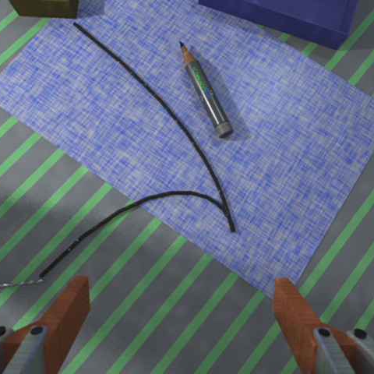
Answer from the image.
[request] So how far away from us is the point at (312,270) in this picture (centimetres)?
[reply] About 27 centimetres
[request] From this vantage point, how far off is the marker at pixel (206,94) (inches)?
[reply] About 11 inches
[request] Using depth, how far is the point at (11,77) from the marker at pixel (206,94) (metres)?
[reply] About 0.20 metres
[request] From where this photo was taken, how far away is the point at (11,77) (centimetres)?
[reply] About 30 centimetres
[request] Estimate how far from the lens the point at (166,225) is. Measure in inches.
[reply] About 11 inches
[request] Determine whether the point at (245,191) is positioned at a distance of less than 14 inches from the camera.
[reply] Yes
